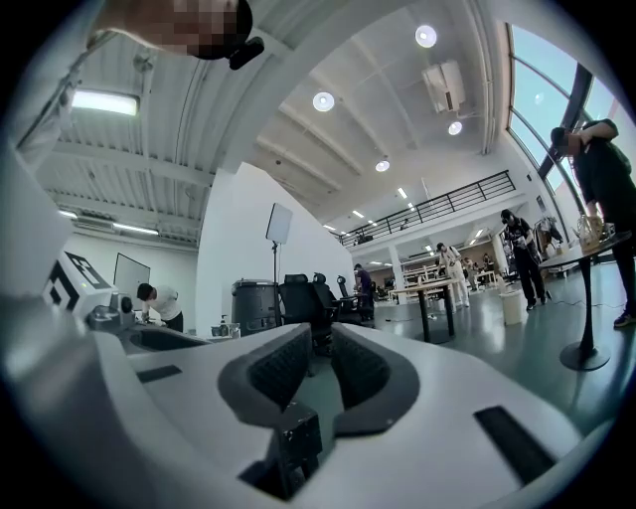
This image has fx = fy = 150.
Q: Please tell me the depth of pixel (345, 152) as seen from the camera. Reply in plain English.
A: 553 centimeters from the camera.
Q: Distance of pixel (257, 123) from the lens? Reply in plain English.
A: About 115 centimeters.
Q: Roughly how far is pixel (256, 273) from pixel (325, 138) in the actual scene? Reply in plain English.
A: Around 535 centimeters.
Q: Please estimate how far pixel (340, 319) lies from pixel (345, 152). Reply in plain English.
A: Somewhere around 624 centimeters.
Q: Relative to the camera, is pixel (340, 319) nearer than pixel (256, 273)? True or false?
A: True.
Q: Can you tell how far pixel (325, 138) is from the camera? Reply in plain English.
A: I'd say 480 centimeters.
